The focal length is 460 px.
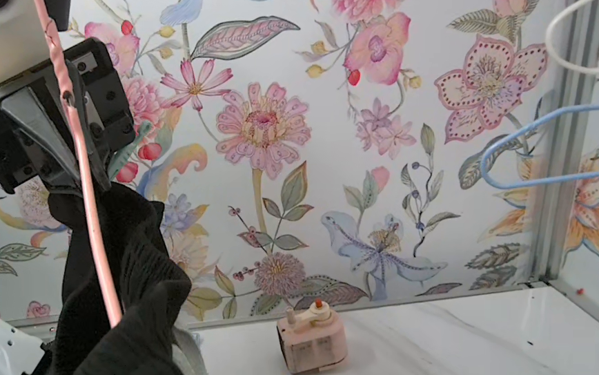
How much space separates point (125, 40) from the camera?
0.655 metres

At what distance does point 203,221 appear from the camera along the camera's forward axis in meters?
0.779

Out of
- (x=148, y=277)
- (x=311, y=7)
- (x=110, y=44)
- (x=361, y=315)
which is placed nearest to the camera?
(x=148, y=277)

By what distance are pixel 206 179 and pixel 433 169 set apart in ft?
1.217

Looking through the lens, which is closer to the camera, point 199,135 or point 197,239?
point 199,135

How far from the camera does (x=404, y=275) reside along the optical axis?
2.948 feet

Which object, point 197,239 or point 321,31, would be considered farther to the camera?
point 197,239

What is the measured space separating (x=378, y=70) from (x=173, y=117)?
320 millimetres

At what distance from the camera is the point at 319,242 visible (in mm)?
842

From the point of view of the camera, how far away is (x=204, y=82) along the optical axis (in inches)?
27.74

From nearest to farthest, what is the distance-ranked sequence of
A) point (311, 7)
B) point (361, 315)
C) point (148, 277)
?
point (148, 277), point (311, 7), point (361, 315)

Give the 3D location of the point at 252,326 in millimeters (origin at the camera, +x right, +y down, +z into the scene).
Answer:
(-83, 210, 749)

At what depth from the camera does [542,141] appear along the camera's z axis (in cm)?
85.7

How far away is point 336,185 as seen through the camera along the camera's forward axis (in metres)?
0.813

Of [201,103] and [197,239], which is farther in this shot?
[197,239]

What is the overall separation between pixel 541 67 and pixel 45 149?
0.771m

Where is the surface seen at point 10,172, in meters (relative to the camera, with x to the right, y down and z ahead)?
(-0.190, -0.010, 0.270)

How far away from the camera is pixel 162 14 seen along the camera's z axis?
65.7 centimetres

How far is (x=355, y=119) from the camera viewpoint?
0.782 meters

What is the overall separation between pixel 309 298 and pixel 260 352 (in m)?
0.196

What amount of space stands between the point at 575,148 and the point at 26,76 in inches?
32.20

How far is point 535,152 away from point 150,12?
64.1 cm

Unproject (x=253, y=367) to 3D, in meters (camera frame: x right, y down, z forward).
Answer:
(-0.072, 0.244, 0.669)
